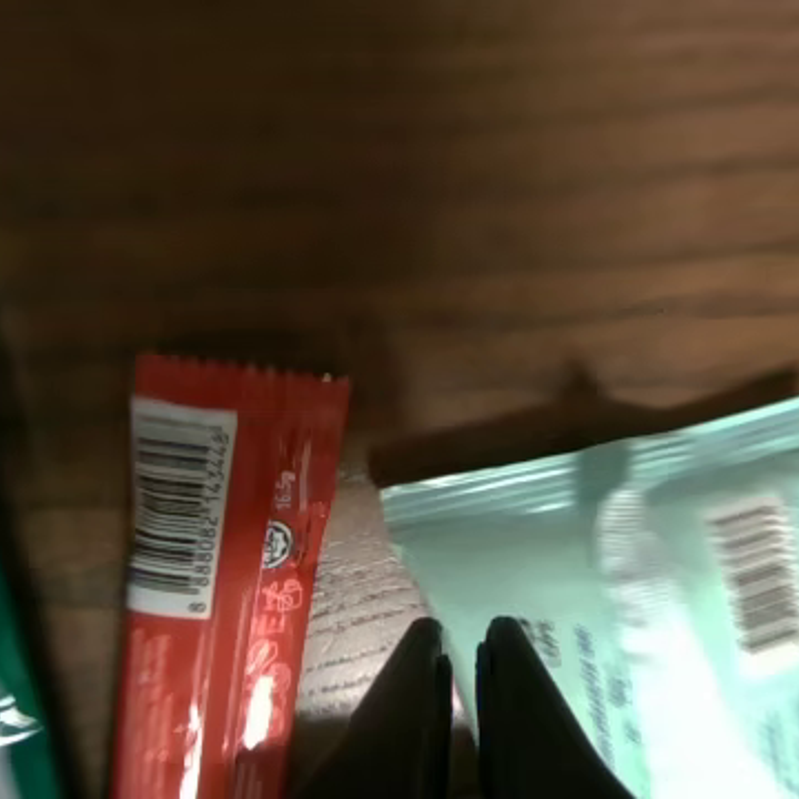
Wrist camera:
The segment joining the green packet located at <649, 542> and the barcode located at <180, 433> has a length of 3.0 inches.
